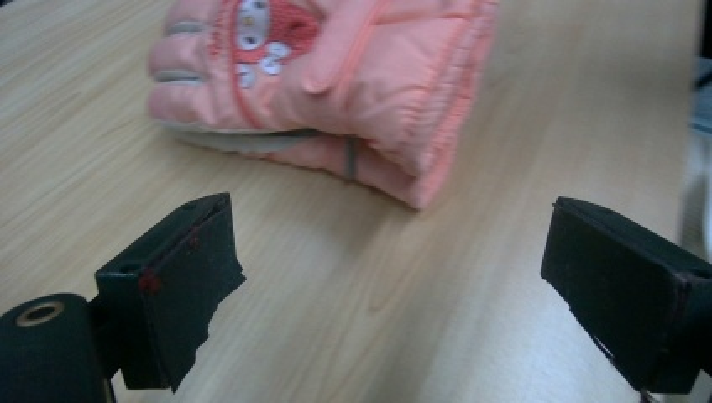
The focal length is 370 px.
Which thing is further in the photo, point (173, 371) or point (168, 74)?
point (168, 74)

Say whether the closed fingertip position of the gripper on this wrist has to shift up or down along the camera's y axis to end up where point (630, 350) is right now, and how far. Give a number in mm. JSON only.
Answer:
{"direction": "down", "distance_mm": 21}

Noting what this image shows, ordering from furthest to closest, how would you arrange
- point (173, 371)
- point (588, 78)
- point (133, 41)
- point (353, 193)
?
point (133, 41)
point (588, 78)
point (353, 193)
point (173, 371)

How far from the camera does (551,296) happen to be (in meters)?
0.18

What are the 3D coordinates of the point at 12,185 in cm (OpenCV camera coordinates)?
(-22.2, -1.1, 23.4)

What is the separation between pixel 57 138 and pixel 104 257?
0.12m

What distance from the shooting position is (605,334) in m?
0.07

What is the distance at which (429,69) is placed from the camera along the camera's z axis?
140mm

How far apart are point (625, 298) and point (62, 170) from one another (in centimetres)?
30.1

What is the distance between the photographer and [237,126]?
0.19 metres

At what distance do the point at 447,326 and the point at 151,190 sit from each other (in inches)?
7.52

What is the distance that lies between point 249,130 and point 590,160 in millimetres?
205

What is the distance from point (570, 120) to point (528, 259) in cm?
11.6

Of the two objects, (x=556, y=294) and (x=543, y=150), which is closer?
(x=556, y=294)

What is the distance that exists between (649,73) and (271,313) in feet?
1.03

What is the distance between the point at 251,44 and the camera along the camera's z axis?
179mm

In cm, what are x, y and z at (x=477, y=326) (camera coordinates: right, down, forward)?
(5.8, 5.9, 17.3)

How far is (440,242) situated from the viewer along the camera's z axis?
0.20 meters

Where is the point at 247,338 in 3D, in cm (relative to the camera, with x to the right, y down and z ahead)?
(-5.2, 6.5, 17.4)

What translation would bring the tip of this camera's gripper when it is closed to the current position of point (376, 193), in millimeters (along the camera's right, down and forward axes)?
(3, -12, 105)

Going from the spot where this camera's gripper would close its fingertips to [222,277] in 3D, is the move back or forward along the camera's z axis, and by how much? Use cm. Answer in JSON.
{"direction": "back", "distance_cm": 2.6}

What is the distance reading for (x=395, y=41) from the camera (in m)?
0.14

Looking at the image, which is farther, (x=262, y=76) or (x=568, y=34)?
(x=568, y=34)

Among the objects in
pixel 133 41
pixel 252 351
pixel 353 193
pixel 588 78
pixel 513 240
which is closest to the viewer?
pixel 252 351

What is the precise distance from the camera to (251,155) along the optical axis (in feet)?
0.77

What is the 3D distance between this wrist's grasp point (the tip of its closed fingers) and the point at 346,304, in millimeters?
82

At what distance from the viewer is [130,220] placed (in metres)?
0.21
